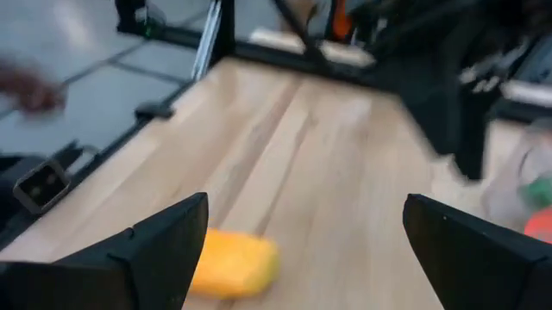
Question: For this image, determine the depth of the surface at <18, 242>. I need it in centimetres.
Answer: around 27.6 centimetres

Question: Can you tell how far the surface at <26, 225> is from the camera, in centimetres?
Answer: around 28.9 centimetres

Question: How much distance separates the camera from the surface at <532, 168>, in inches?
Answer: around 11.3 inches

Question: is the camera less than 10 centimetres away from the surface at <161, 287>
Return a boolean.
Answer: true

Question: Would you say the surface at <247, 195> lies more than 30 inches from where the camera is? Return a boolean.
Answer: false

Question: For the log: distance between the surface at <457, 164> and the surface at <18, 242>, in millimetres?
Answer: around 406 millimetres

